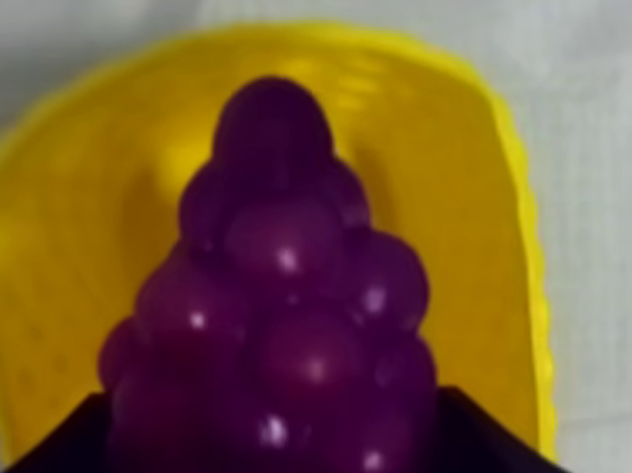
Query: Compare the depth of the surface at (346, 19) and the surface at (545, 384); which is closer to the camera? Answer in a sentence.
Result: Comparing how far the surface at (346, 19) and the surface at (545, 384) are from the camera, the nearer is the surface at (545, 384).
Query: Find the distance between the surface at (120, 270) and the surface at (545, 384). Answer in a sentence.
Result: The actual distance between the surface at (120, 270) and the surface at (545, 384) is close to 18.7cm.
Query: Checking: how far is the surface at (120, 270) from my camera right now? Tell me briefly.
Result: The surface at (120, 270) is at a depth of 28.5cm.
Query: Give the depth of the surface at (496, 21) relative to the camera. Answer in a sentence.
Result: Looking through the camera, the surface at (496, 21) is about 30.2cm away.
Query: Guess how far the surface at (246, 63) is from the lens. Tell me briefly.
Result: The depth of the surface at (246, 63) is 20.9cm.
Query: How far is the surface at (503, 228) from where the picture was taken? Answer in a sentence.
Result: In this image, the depth of the surface at (503, 228) is roughly 20.8cm.
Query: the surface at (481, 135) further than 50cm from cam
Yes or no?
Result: no
